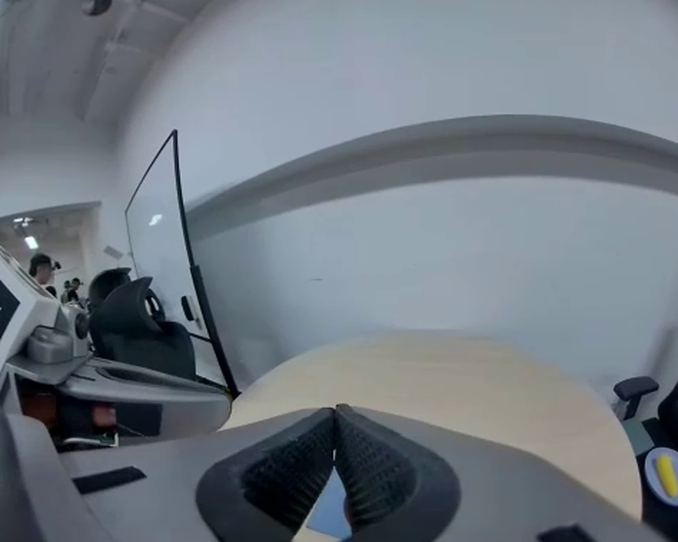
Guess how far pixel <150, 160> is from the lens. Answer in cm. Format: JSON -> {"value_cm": 124.8}
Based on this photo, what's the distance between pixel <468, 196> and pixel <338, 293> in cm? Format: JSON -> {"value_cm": 66.6}
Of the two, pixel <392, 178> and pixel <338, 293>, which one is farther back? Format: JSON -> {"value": "pixel <338, 293>"}
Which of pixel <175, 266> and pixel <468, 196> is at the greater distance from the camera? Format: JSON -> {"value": "pixel <175, 266>"}
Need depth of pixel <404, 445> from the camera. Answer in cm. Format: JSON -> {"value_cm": 5.8}
